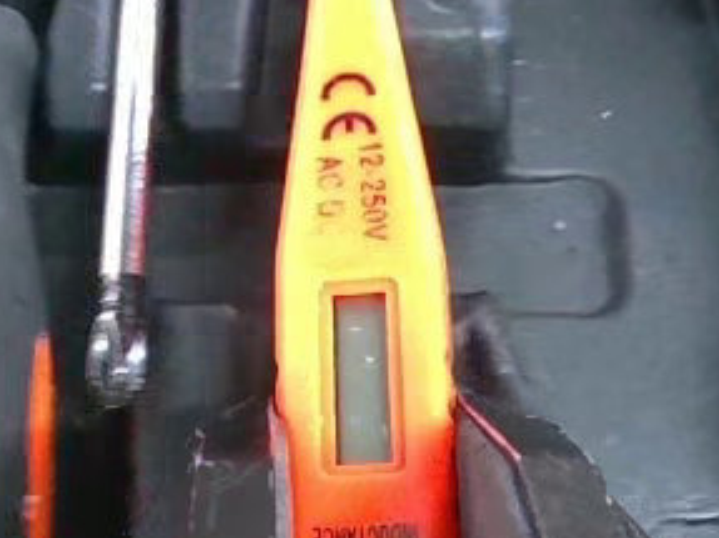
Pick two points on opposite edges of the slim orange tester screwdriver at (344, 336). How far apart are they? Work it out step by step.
True span ≈ 1.6 cm
Endpoints: (276, 339), (448, 332)
Span in the image = √((448 - 276)² + (339 - 332)²) = 172 px
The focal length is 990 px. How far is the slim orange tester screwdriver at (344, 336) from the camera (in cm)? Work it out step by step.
Depth = focal length · true span / span in the image = 990 · 1.6 / 172 = 9.2 cm
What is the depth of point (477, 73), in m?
0.114
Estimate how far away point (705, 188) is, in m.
0.124
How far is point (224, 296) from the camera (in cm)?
12.0
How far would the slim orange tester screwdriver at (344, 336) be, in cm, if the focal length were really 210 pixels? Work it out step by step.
Depth = focal length · true span / span in the image = 210 · 1.6 / 172 = 2.0 cm
